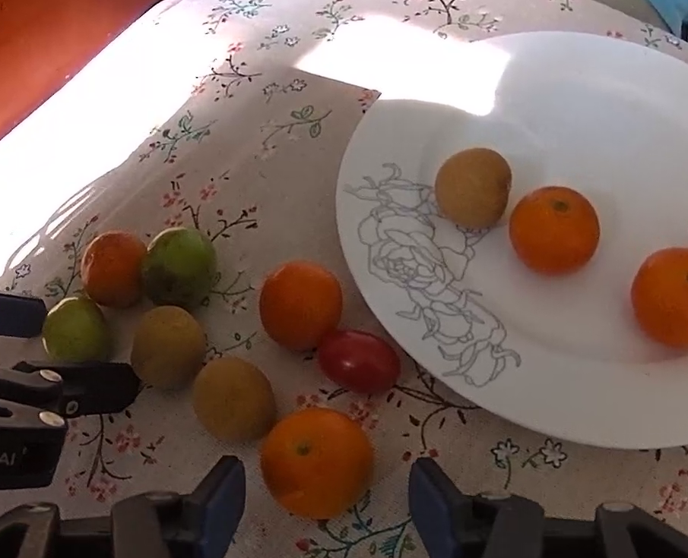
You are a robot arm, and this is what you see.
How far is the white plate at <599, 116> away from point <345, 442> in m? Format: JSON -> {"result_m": 0.183}
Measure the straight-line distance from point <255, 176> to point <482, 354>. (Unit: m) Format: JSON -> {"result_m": 0.133}
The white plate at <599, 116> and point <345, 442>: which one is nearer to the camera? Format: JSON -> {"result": "point <345, 442>"}
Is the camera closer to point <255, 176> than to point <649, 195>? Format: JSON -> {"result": false}
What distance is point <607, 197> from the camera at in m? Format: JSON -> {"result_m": 0.207}
